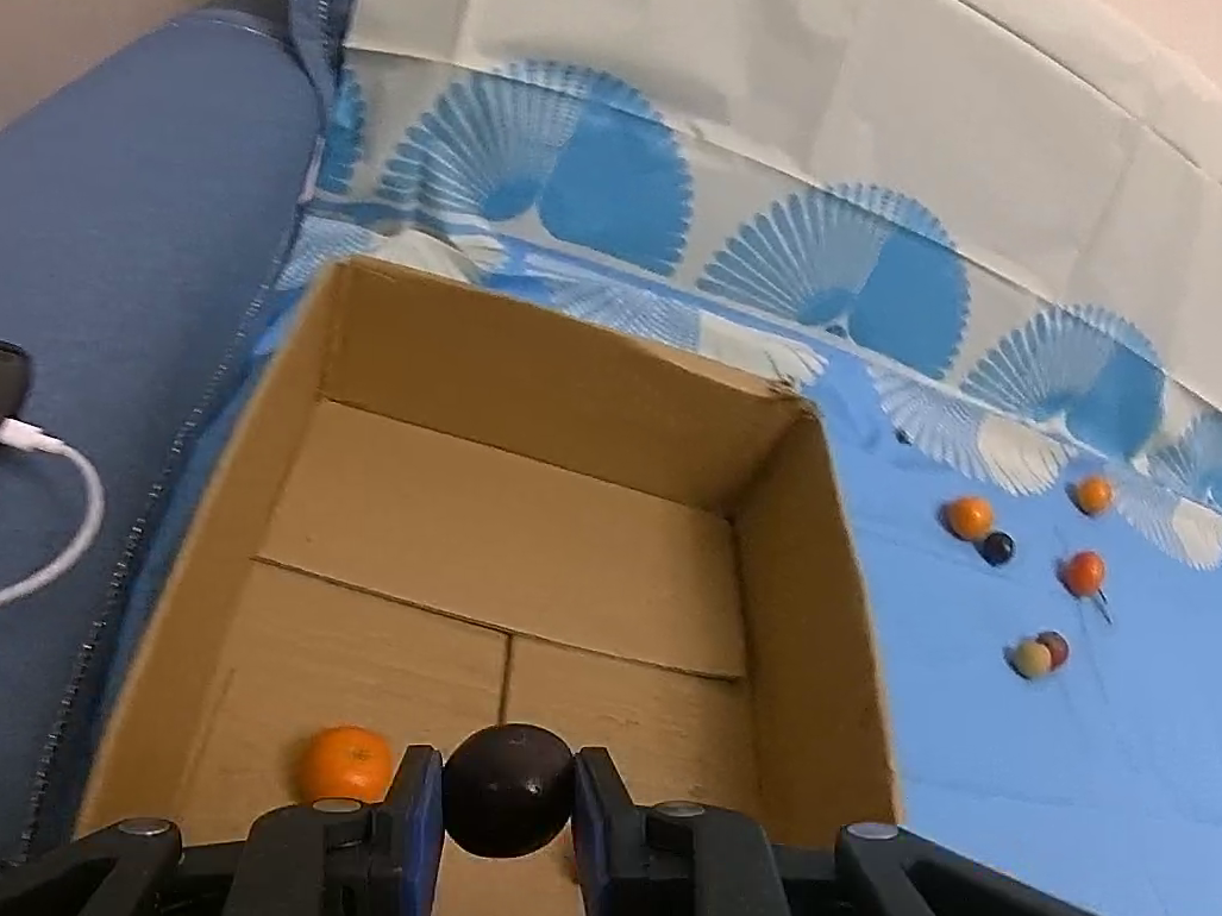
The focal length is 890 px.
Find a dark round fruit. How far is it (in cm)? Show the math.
Position in the image: (509, 789)
Edges: (509, 723), (509, 858)
Size in pixels = 858 − 723 = 135 px
Real size ≈ 2.2 cm
Distance from the camera = focal length × real size ÷ size in pixels = 890 × 2.2 ÷ 135 = 14.5 cm
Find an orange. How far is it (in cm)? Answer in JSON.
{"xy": [346, 761], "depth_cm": 33.4}
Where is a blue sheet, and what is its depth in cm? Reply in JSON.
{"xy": [1132, 807], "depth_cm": 49.9}
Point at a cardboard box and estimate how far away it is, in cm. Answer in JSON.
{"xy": [822, 616], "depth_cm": 40.4}
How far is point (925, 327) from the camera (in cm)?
75.3
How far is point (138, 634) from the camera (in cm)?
38.8
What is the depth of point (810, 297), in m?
0.74
